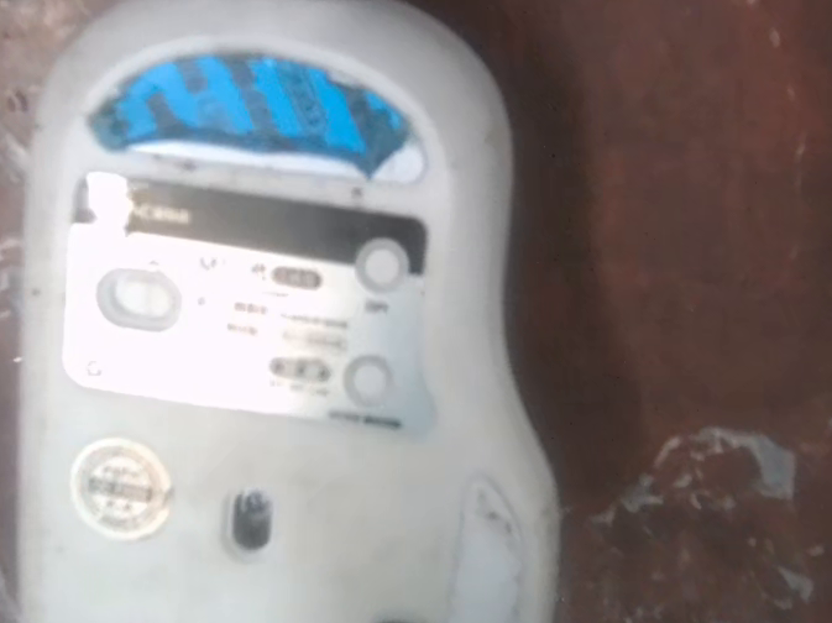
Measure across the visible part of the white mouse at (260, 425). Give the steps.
Actual size ≈ 5.8 cm
Edge pixels: (20, 422), (533, 429)
Size in the image = √((533 − 20)² + (429 − 422)²) = 513 px
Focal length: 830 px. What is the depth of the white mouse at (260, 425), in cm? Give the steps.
Depth = focal length × actual size / size in the image = 830 × 5.8 / 513 = 9.4 cm
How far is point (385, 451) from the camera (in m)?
0.091
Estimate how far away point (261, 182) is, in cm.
8.6
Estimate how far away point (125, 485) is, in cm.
9.5
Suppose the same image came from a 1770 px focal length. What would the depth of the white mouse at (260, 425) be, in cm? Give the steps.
Depth = focal length × actual size / size in the image = 1770 × 5.8 / 513 = 20.0 cm
